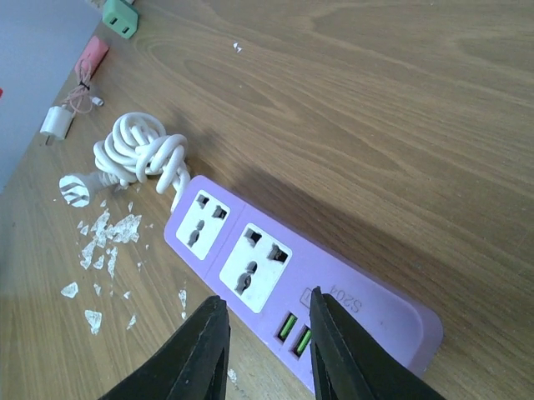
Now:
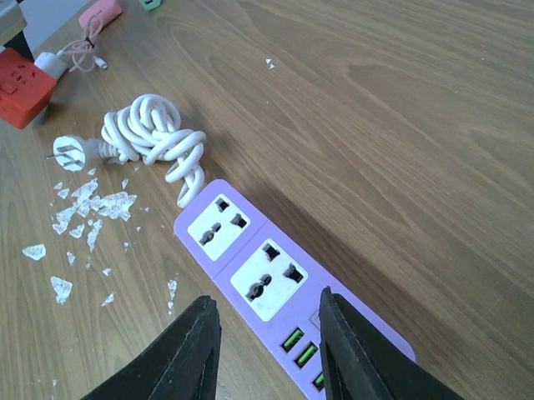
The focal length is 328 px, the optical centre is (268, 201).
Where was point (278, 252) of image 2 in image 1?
[260, 235]
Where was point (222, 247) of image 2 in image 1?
[208, 244]
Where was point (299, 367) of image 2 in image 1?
[298, 357]
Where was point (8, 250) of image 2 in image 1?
[51, 294]
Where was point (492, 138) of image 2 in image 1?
[484, 40]
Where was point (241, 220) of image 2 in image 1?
[222, 211]
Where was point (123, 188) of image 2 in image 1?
[130, 211]
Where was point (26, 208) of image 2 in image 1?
[59, 252]
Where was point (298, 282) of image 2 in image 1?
[283, 262]
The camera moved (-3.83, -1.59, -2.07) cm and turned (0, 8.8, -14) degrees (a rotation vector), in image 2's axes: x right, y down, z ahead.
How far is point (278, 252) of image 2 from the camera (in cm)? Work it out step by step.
In image 1: (260, 235)
Lens distortion: small
Corrected for the turn = (260, 235) rotated by (0, -8.8, 14) degrees = (201, 226)
Shift in x = 201 - 278 = -77 px
Pixels from centre = 201 - 268 = -67 px
Depth = (focal length * move right - pixels from centre * move ahead) / shift = (328 * (-3.83) - (-67) * (-2.07)) / (-77) = (-1256.24 - 138.69) / (-77) = -1394.93 / (-77) = 18.1 cm
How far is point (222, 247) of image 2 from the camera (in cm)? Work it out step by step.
In image 1: (208, 244)
Lens distortion: small
Corrected for the turn = (208, 244) rotated by (0, -8.8, 14) degrees = (145, 223)
Shift in x = 145 - 222 = -77 px
Pixels from centre = 145 - 268 = -123 px
Depth = (focal length * move right - pixels from centre * move ahead) / shift = (328 * (-3.83) - (-123) * (-2.07)) / (-77) = (-1256.24 - 254.61) / (-77) = -1510.85 / (-77) = 19.6 cm
